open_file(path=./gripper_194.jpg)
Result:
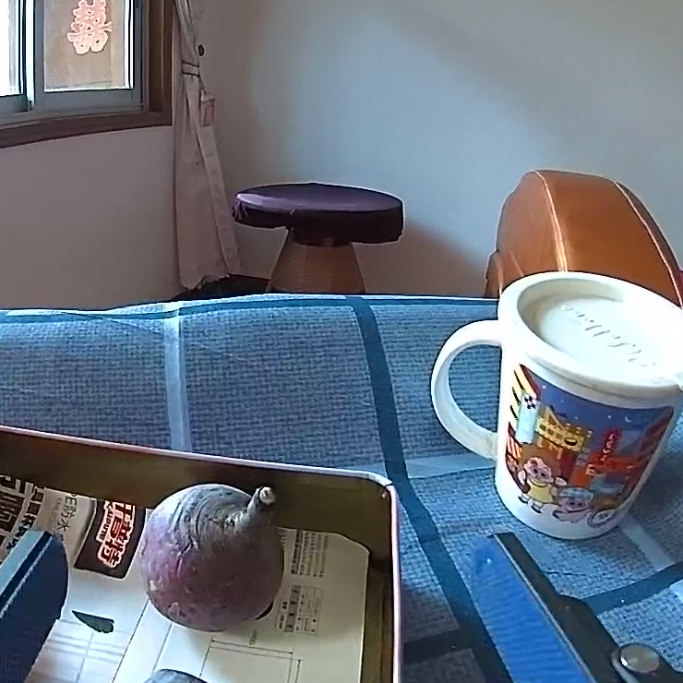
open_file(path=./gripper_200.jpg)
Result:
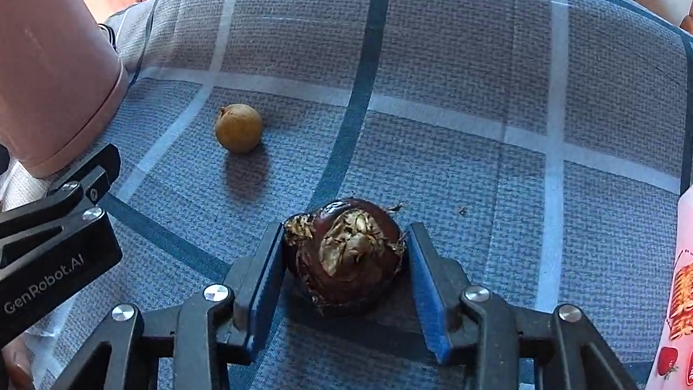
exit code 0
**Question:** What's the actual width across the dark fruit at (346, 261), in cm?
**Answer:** 4.0

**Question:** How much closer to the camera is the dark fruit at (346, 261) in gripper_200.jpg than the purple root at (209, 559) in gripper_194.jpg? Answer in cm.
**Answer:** 7.4

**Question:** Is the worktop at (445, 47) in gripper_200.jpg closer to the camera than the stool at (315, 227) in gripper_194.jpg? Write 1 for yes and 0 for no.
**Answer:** 1

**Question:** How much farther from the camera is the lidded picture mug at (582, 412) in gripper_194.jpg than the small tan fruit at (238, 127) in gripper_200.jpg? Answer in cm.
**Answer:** 3.5

